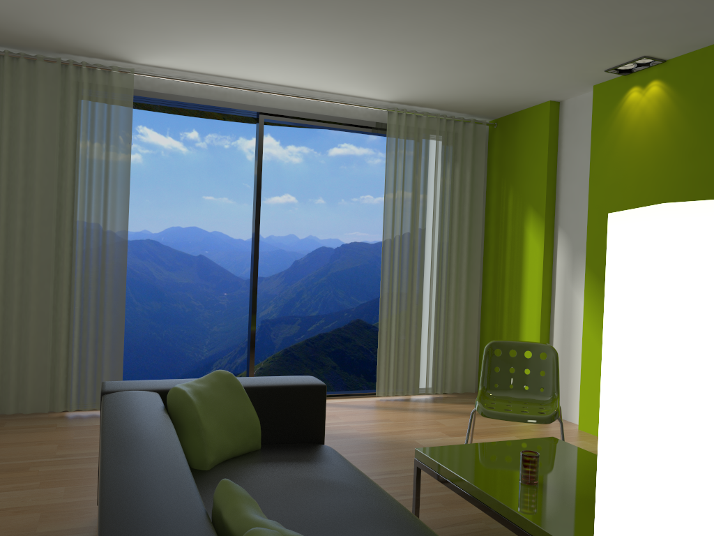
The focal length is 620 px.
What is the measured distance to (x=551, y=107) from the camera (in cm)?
519

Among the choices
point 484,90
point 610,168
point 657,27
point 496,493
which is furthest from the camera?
point 484,90

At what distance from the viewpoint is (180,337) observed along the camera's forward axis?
36.0 ft

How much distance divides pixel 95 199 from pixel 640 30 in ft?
12.6

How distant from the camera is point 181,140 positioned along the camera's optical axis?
35.8 ft

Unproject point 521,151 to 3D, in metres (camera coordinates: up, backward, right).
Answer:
(1.04, -5.53, 1.47)

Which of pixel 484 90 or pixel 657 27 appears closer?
pixel 657 27

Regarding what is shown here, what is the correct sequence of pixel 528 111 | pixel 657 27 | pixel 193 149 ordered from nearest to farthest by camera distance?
pixel 657 27 → pixel 528 111 → pixel 193 149

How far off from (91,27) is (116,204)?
1278 millimetres

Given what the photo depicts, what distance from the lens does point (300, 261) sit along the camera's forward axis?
11.5 meters

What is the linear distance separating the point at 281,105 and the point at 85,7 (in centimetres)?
188

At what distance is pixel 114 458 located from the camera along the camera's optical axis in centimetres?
177

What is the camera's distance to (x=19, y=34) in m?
4.12

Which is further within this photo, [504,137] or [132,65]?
[504,137]

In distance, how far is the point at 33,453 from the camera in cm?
367

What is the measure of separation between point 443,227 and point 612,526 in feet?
17.8

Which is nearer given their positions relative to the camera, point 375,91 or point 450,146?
point 375,91

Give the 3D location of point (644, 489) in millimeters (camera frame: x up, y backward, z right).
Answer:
(-119, -333, 155)

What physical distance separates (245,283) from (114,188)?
6.80 meters

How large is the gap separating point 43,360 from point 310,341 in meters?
7.27

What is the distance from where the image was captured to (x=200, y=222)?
11.1m

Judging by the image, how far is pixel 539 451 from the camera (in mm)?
2935

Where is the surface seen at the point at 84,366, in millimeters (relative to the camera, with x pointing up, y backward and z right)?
(-732, -4589, -2026)
